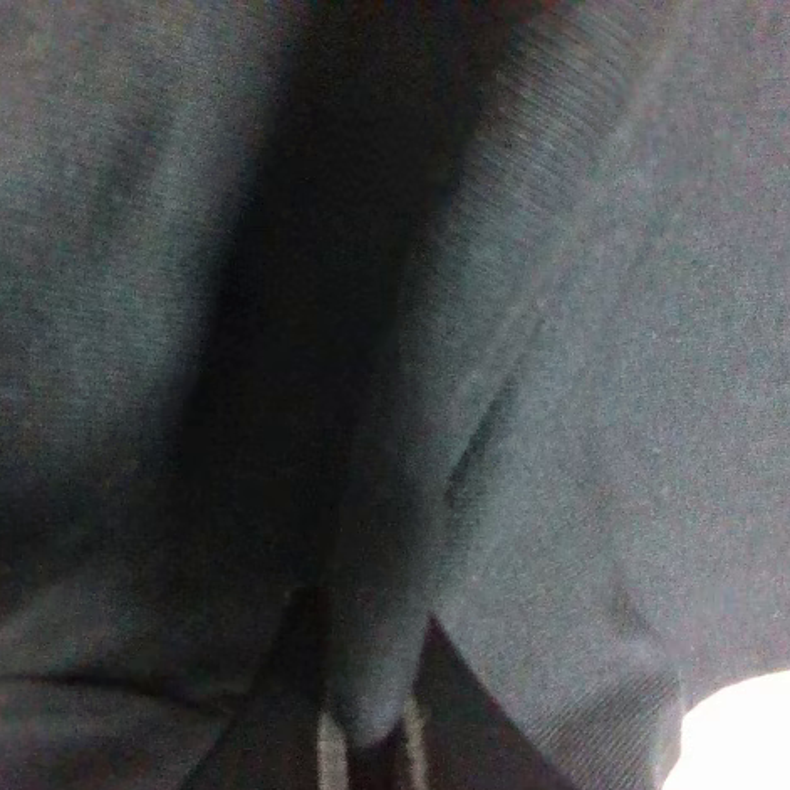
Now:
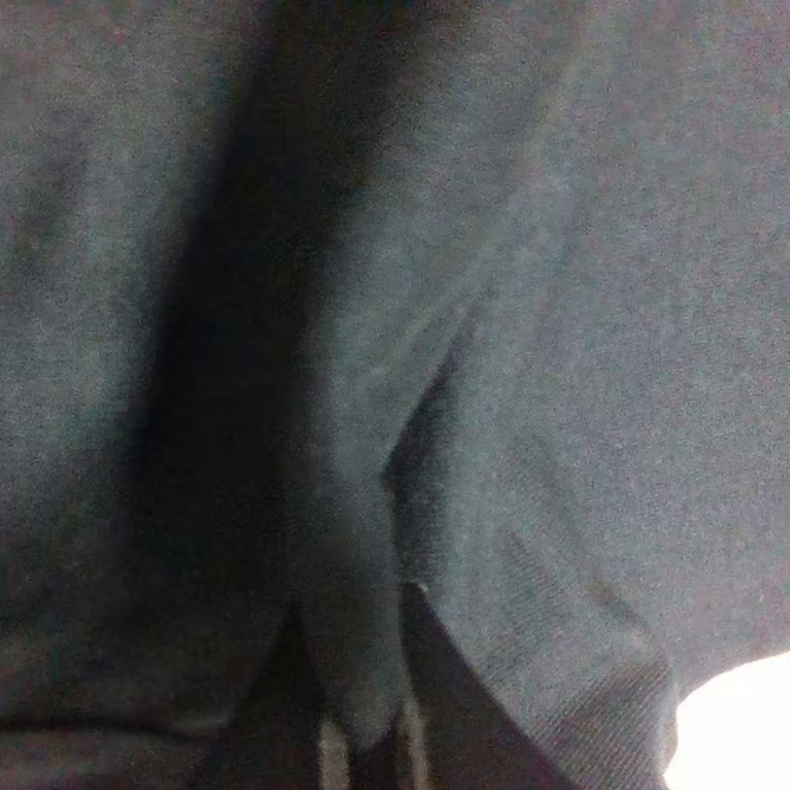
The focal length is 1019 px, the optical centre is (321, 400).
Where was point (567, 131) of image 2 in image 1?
[650, 128]
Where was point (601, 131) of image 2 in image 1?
[682, 131]
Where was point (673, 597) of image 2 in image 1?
[696, 607]
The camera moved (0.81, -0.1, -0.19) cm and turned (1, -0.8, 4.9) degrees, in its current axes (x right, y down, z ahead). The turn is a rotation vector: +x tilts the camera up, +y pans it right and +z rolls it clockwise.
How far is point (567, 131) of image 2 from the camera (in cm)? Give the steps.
Match in image 1: (650, 128)
Lens distortion: small
Without the rotation = (650, 128) rotated by (-1, 0.8, -4.9) degrees = (640, 118)
Disparity in x = 640 - 567 = 73 px
Pixels from centre = 640 - 321 = 319 px
Depth = (focal length · move right - pixels from centre · move ahead) / disparity = (1019 · 0.81 - 319 · (-0.19)) / 73 = (825.39 - (-60.61)) / 73 = 886 / 73 = 12.1 cm
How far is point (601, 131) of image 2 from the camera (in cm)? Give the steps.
Match in image 1: (682, 131)
Lens distortion: small
Without the rotation = (682, 131) rotated by (-1, 0.8, -4.9) degrees = (673, 118)
Disparity in x = 673 - 601 = 72 px
Pixels from centre = 673 - 321 = 352 px
Depth = (focal length · move right - pixels from centre · move ahead) / disparity = (1019 · 0.81 - 352 · (-0.19)) / 72 = (825.39 - (-66.88)) / 72 = 892.27 / 72 = 12.4 cm
